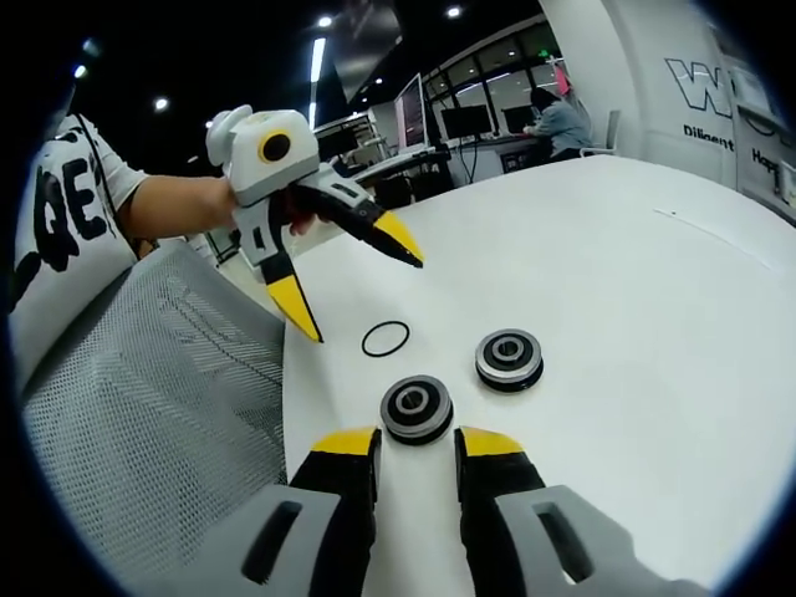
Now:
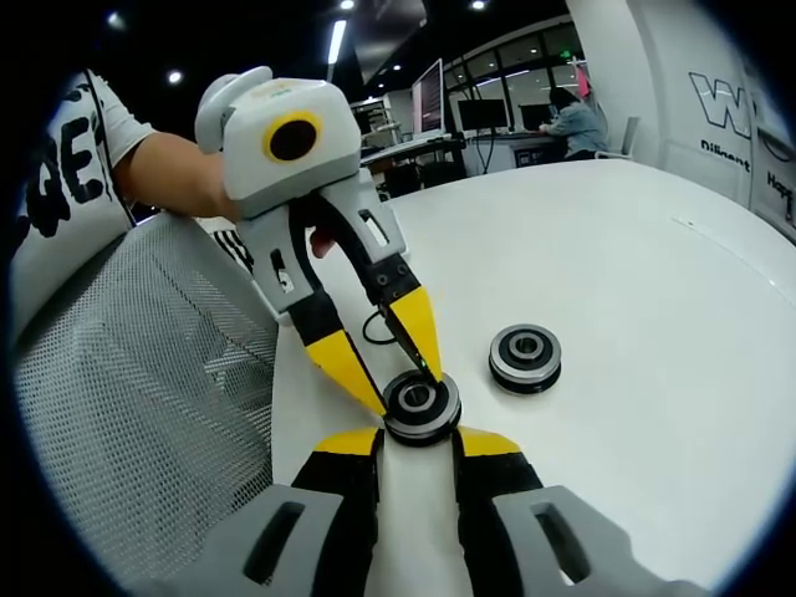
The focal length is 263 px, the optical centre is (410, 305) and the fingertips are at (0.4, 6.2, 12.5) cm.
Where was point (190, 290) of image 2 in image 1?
[198, 317]
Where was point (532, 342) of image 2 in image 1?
[514, 345]
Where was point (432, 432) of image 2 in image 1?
[427, 431]
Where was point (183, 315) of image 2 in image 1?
[194, 341]
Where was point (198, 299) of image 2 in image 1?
[206, 325]
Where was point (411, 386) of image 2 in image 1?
[406, 391]
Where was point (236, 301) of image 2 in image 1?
[242, 326]
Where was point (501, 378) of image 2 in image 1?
[487, 379]
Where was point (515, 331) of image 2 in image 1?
[497, 336]
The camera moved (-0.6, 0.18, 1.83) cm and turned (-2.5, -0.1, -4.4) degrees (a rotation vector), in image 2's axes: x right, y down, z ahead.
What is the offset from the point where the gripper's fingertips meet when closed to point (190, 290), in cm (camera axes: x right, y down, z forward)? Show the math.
In image 1: (198, 317)
Lens distortion: too large to triangulate
Estimated depth: about 18.1 cm
Right of the camera: about -20.3 cm
Down from the camera: about -1.4 cm
Offset = (right, down, depth) - fingertips = (-20.3, -1.4, 18.1) - (0.4, 6.2, 12.5) = (-20.7, -7.6, 5.6) cm
Between the fingers? no
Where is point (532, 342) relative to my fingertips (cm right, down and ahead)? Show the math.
In image 1: (514, 345)
Lens distortion: too large to triangulate
Estimated depth: about 13.5 cm
Right of the camera: about 6.9 cm
Down from the camera: about 2.1 cm
Offset = (right, down, depth) - fingertips = (6.9, 2.1, 13.5) - (0.4, 6.2, 12.5) = (6.5, -4.1, 1.0) cm
Between the fingers? no
